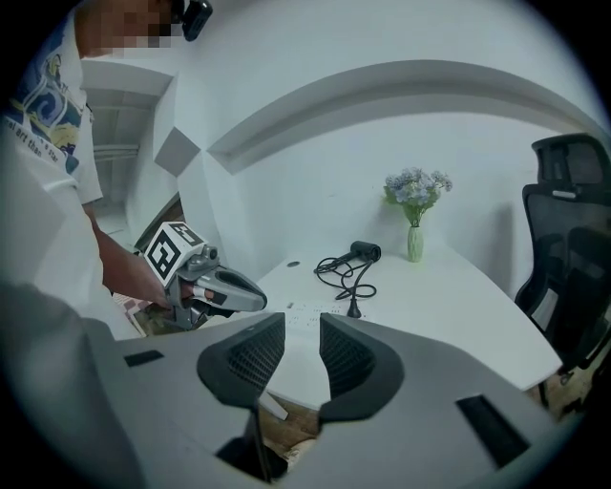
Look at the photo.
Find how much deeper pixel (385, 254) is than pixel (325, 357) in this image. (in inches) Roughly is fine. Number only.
19
